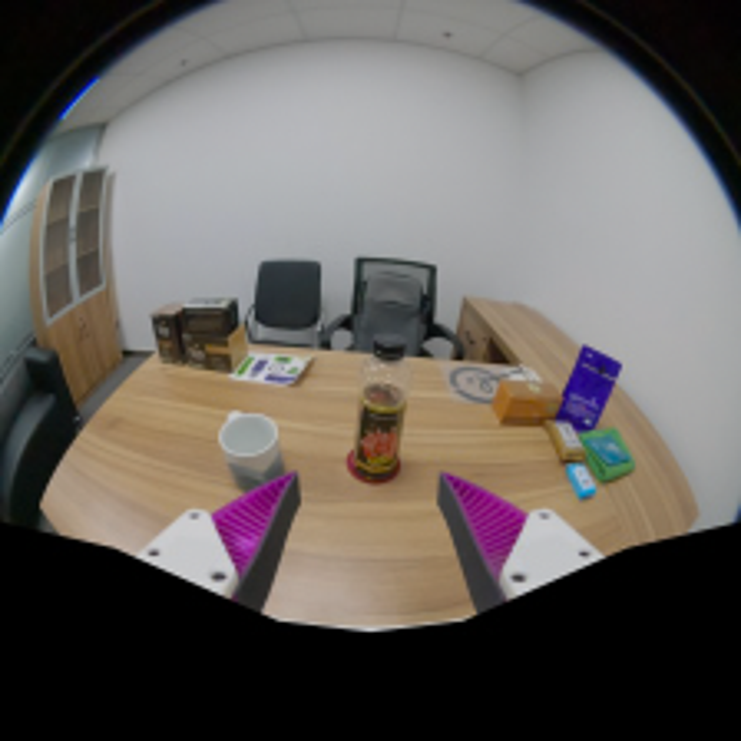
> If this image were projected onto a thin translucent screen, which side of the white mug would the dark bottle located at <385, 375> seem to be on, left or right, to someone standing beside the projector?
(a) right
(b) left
(a)
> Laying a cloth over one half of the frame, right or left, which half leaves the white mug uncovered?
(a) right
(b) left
(a)
